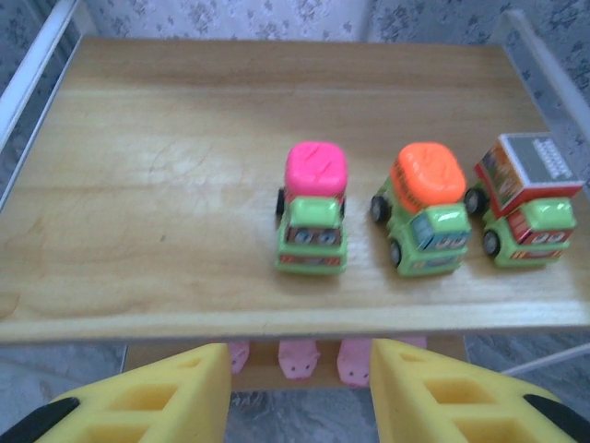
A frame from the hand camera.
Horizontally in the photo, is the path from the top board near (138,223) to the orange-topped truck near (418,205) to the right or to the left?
right
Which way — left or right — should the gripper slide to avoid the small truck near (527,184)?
left
